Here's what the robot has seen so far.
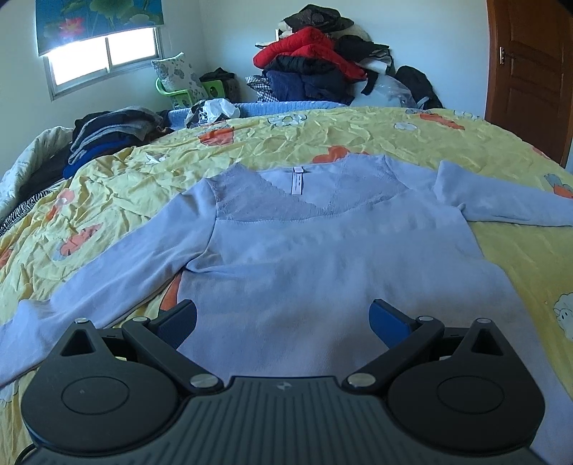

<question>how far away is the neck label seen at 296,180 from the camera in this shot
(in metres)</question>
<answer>The neck label seen at 296,180 sits about 0.361 m away.</answer>
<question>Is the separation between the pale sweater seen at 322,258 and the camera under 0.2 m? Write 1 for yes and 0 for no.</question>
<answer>0</answer>
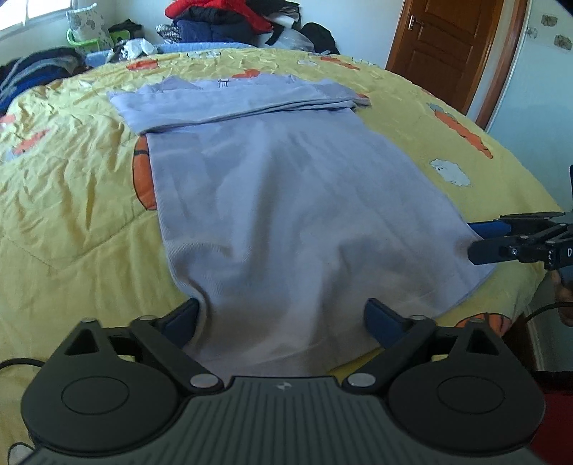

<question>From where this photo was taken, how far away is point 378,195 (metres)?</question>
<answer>Maybe 0.242 m.</answer>
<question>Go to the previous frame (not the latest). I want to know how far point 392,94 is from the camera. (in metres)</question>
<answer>1.404 m from the camera.</answer>
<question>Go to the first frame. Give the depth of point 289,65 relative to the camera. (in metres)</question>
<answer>Roughly 1.348 m.</answer>
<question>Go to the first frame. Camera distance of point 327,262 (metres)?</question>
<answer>Its depth is about 0.236 m.</answer>
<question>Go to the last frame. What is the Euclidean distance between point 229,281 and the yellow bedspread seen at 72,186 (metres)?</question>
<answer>Looks like 0.194 m.</answer>
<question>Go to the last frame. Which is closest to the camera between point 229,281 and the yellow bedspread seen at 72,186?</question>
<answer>Point 229,281, I think.</answer>
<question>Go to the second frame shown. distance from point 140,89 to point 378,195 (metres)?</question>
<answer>About 0.401 m.</answer>
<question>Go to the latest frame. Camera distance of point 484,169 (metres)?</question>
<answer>It's about 0.366 m away.</answer>
